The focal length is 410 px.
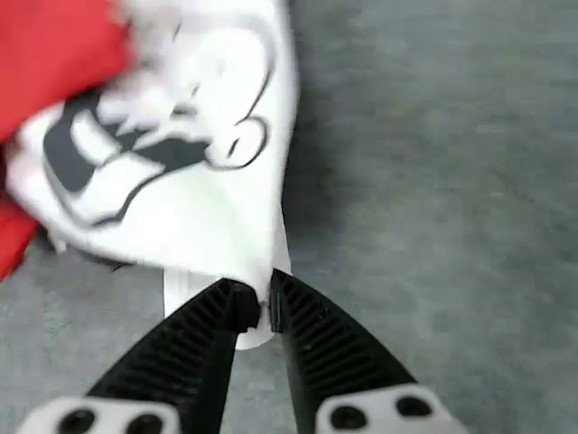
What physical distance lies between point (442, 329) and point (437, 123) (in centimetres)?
14.1

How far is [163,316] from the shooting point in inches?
11.97

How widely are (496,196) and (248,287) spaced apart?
8.68 inches

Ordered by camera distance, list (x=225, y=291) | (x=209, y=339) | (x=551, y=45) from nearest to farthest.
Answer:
(x=209, y=339) → (x=225, y=291) → (x=551, y=45)

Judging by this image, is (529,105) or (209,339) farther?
(529,105)

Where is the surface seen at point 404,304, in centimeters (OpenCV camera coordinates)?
(8.7, 6.4, 28.7)

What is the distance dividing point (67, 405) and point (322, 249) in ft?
0.750

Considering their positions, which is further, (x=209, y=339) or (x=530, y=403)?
(x=530, y=403)

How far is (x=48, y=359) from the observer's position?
12.37 inches

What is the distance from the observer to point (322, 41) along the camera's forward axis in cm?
28.5

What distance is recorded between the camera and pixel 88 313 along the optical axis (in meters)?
0.310

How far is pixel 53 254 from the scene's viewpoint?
1.019 ft

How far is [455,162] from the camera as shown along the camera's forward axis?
279 mm

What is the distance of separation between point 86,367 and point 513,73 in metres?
0.367

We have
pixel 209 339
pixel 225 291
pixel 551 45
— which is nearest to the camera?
pixel 209 339

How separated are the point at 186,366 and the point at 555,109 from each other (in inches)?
11.37

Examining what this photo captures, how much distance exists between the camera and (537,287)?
27.7 cm

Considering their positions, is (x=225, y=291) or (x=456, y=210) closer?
(x=225, y=291)

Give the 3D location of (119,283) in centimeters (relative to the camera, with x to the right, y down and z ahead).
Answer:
(-11.9, 5.3, 30.7)

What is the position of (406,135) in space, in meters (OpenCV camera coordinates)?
(0.088, -0.053, 0.283)

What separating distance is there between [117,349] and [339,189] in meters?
0.203

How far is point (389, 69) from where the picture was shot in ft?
0.930

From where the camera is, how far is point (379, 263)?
11.31 inches
